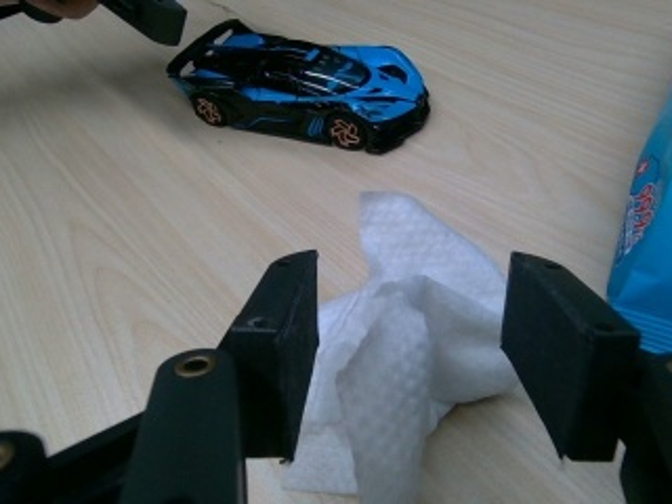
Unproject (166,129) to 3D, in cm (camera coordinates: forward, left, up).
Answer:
(28.8, 10.3, 7.6)

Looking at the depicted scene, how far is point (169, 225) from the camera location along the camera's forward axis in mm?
231

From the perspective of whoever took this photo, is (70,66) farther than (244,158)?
Yes

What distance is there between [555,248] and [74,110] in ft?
1.04

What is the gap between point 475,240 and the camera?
0.630 ft

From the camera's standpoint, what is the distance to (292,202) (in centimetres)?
22.6

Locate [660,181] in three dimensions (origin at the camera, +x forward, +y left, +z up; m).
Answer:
(0.133, -0.100, 0.022)

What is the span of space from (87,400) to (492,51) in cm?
29.1

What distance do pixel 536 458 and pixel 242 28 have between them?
292 mm

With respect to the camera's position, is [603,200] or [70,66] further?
[70,66]

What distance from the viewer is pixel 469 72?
0.28 m

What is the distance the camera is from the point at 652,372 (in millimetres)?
61

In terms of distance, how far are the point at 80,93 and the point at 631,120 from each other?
0.36m

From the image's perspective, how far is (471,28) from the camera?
31.3 centimetres

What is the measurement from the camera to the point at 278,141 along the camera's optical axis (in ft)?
0.86

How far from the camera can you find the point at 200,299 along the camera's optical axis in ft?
0.65

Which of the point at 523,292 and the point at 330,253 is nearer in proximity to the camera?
the point at 523,292
